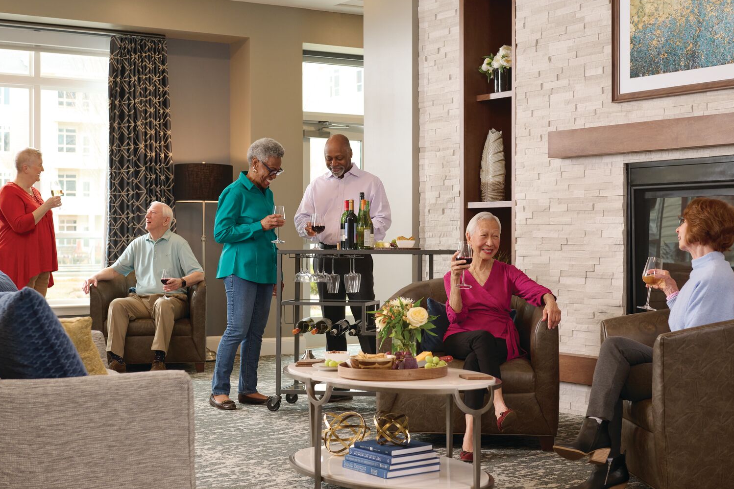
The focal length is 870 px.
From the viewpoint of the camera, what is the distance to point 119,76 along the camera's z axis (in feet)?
25.1

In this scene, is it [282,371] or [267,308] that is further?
[282,371]

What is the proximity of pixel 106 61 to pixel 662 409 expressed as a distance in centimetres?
621

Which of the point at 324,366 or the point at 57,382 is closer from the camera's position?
the point at 57,382

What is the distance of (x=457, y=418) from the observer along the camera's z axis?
4029mm

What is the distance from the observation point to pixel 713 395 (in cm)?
307

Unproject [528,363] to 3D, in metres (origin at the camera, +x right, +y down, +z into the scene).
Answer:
(0.77, 0.56, 4.13)

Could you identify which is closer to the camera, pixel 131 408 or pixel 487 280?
pixel 131 408

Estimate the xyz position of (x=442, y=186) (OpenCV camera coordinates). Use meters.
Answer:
(0.52, -0.40, 6.02)

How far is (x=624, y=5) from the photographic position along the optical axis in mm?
4825

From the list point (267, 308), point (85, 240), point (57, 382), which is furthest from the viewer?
point (85, 240)

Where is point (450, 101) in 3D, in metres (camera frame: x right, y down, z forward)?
(0.57, -0.98, 5.95)

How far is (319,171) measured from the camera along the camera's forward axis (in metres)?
8.73

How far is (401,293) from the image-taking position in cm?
456

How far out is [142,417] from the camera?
7.09 ft

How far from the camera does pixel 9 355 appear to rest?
2.12 m

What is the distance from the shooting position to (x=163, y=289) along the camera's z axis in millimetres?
6697

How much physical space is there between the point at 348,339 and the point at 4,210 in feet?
12.5

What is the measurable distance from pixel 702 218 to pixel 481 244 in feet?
3.77

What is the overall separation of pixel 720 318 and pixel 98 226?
588cm

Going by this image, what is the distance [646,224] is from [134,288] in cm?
394

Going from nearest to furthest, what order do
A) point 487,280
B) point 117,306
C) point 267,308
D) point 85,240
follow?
1. point 487,280
2. point 267,308
3. point 117,306
4. point 85,240

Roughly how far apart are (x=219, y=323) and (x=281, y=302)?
10.2 feet
